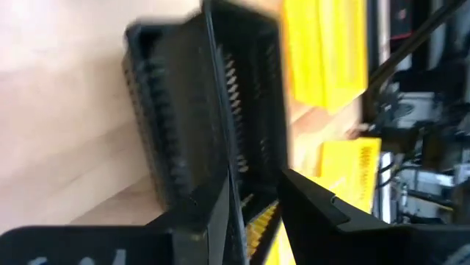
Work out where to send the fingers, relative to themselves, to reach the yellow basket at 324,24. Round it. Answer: 9 cm to the right, 8 cm up and 18 cm forward, relative to the hand.
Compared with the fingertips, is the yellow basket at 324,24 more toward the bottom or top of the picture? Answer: The yellow basket at 324,24 is nearer the top of the picture than the fingertips.
